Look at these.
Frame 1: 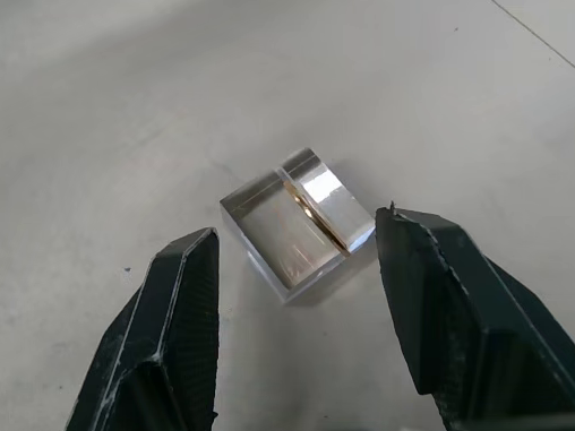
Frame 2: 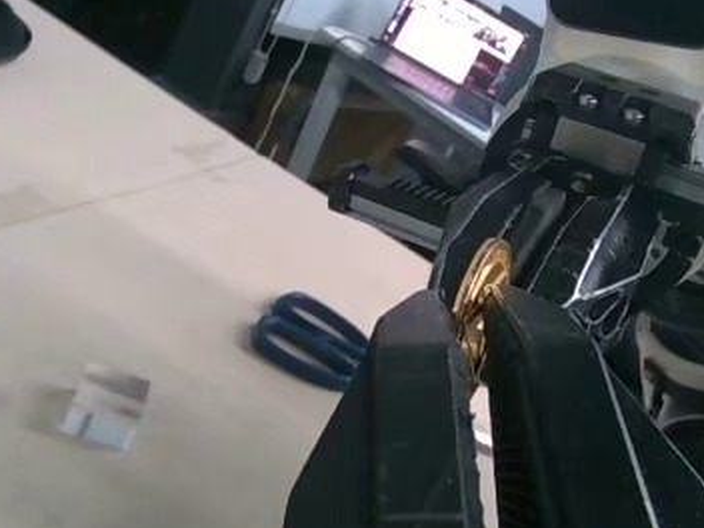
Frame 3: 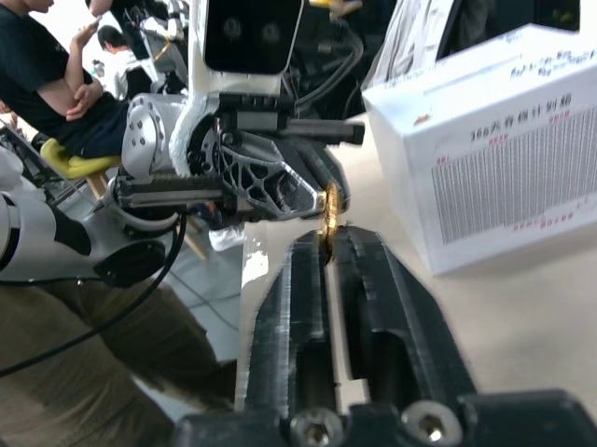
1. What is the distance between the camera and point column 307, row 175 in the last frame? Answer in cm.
12.1 cm.
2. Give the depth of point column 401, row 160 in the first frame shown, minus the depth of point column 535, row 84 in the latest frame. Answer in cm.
-13.3 cm.
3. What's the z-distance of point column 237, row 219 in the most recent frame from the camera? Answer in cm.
19.5 cm.
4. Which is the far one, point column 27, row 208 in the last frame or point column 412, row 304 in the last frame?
Point column 27, row 208 in the last frame.
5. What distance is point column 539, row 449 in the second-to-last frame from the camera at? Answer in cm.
6.6 cm.
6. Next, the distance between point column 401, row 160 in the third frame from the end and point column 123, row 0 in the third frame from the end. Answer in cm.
11.7 cm.
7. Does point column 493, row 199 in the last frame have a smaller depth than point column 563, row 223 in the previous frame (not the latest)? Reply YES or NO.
NO.
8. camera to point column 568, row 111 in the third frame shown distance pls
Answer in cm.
28.2 cm.
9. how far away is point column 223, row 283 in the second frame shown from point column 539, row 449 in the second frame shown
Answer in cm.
41.6 cm.
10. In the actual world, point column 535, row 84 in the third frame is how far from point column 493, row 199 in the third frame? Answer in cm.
9.5 cm.
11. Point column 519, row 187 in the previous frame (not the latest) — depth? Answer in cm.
17.3 cm.
